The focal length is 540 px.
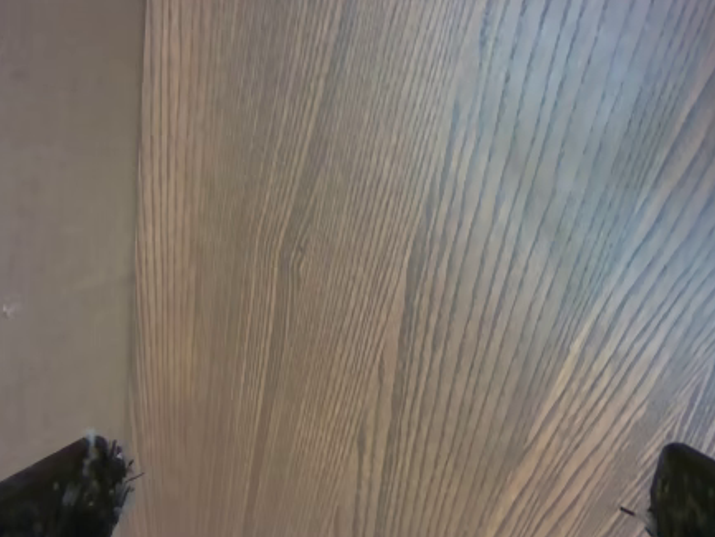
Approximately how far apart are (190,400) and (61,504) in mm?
475

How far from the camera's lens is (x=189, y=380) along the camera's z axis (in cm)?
52.2

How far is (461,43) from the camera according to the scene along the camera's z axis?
0.311 m

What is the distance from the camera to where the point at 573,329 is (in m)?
0.327

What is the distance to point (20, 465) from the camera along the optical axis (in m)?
0.495

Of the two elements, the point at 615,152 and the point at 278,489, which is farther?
the point at 278,489

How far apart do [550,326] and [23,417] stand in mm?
444

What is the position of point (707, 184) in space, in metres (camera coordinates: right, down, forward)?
(0.185, -0.045, 0.269)

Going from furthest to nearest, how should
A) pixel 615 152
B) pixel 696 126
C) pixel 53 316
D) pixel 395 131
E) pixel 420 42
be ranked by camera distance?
pixel 53 316 > pixel 395 131 > pixel 420 42 > pixel 615 152 > pixel 696 126

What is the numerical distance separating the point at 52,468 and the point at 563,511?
0.374 m

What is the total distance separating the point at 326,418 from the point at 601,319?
0.240 m

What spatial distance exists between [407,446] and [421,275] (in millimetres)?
145

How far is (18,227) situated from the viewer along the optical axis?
407 mm

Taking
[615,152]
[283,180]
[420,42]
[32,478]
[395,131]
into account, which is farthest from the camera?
[283,180]

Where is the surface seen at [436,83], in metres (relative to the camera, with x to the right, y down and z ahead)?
(0.049, -0.113, 0.324)

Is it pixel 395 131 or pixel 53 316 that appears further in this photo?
pixel 53 316

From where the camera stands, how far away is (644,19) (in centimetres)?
26.2

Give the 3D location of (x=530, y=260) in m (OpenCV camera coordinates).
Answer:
(0.109, -0.005, 0.328)

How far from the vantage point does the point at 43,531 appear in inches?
2.99

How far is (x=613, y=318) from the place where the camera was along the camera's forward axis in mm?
313

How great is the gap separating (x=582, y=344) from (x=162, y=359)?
38.9 centimetres

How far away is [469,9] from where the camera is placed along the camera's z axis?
0.993 feet

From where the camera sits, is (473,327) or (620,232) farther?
(473,327)
